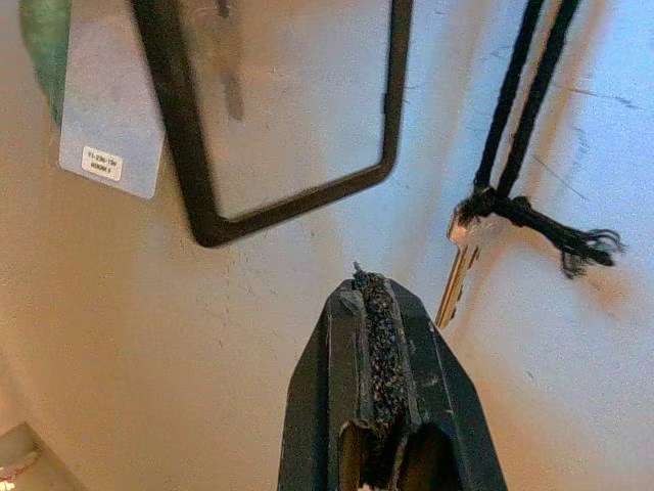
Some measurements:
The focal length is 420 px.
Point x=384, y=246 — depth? 16.1 cm
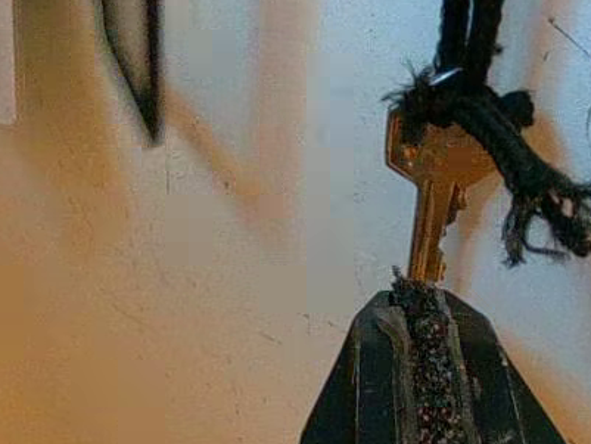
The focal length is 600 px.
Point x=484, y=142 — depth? 9.7 cm
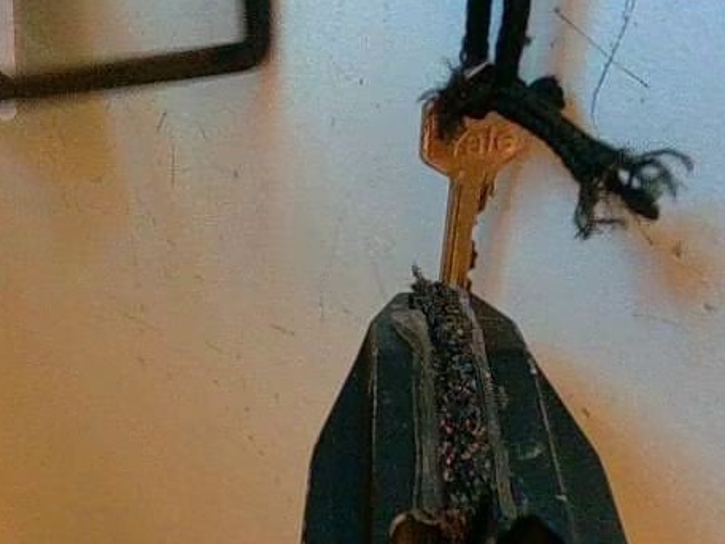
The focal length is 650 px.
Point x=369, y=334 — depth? 9.1 cm
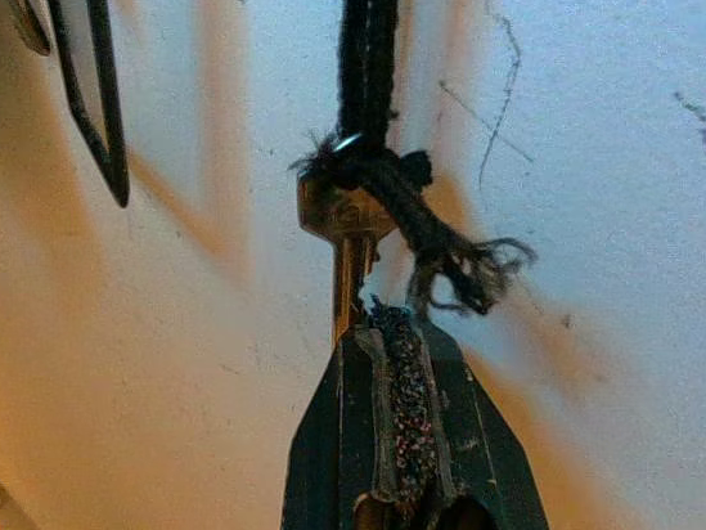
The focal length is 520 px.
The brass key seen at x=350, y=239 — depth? 10.0 cm
